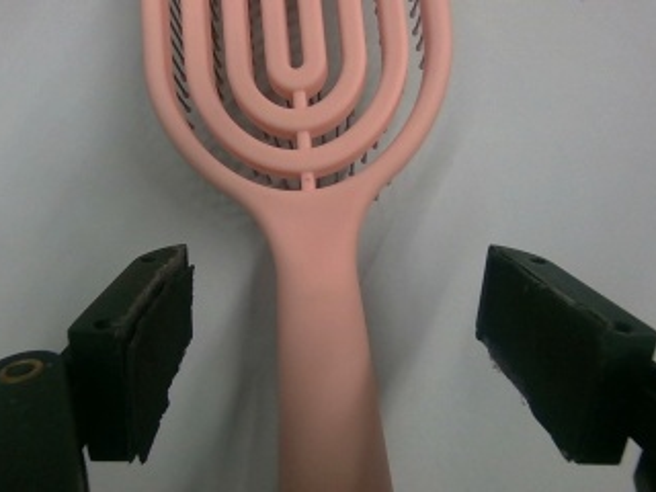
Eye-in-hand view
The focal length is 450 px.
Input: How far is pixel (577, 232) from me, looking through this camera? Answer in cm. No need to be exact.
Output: 15 cm
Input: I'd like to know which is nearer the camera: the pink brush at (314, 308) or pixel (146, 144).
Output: The pink brush at (314, 308)
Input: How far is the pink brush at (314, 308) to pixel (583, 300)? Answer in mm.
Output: 51 mm
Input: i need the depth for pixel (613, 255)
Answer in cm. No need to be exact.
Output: 15 cm
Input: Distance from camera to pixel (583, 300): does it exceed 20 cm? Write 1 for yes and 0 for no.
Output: 0
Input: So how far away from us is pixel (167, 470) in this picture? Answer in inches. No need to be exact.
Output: 5 in
